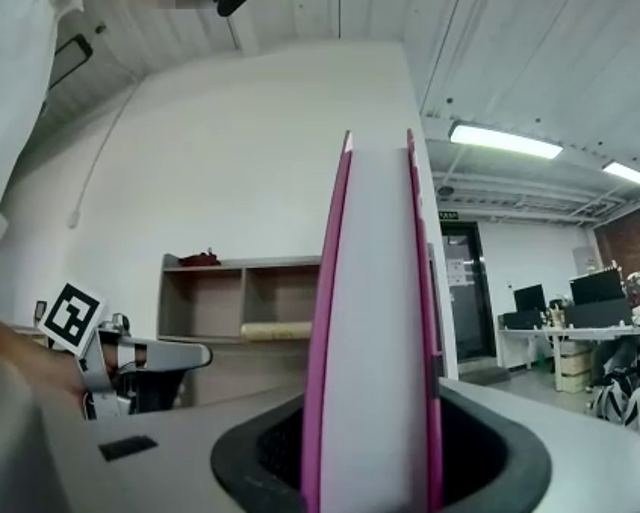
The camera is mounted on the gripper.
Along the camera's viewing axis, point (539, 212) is 2696 millimeters out.
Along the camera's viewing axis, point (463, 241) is 3276 millimeters out.
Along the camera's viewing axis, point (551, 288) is 2678 millimeters out.
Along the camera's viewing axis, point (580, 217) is 2499 millimeters out.
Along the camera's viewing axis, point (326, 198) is 856 millimeters out.
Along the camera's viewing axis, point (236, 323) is 782 millimeters out.
